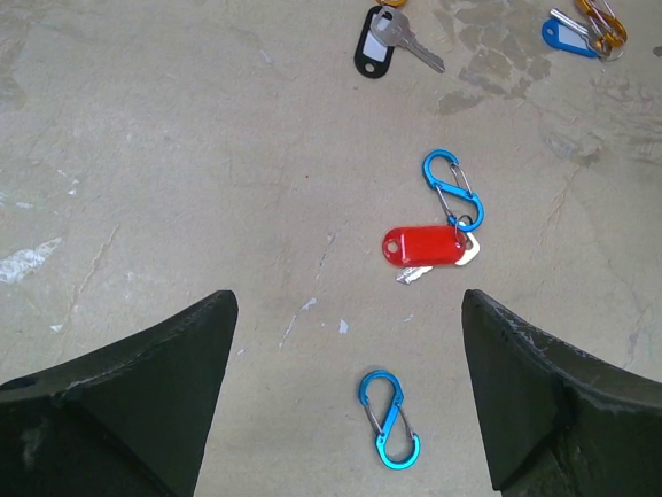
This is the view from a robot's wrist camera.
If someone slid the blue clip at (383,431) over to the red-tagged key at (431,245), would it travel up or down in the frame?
Up.
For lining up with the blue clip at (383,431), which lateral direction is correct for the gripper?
Right.
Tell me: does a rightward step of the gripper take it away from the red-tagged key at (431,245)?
No.
